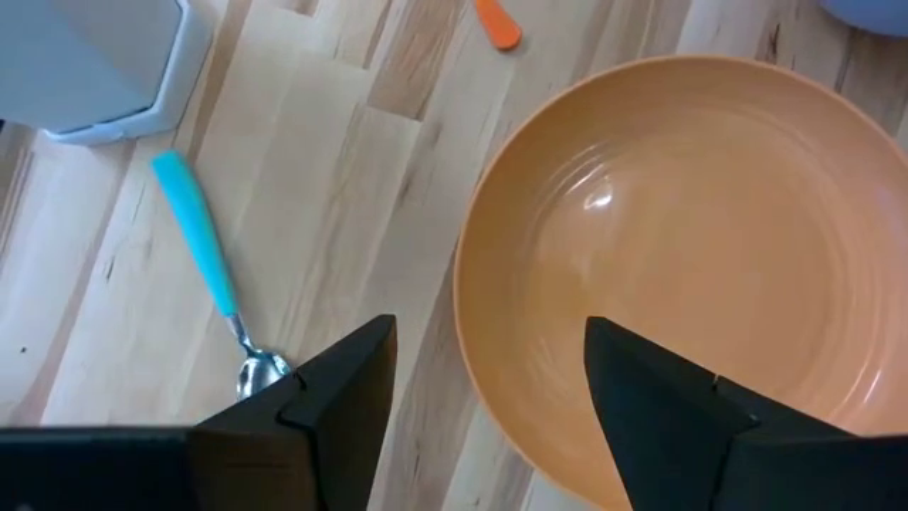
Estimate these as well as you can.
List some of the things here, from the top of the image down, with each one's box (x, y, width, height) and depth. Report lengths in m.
1. light gray container: [0, 0, 211, 145]; 0.229 m
2. orange plate: [454, 57, 454, 453]; 0.267 m
3. spoon with turquoise handle: [152, 150, 139, 250]; 0.285 m

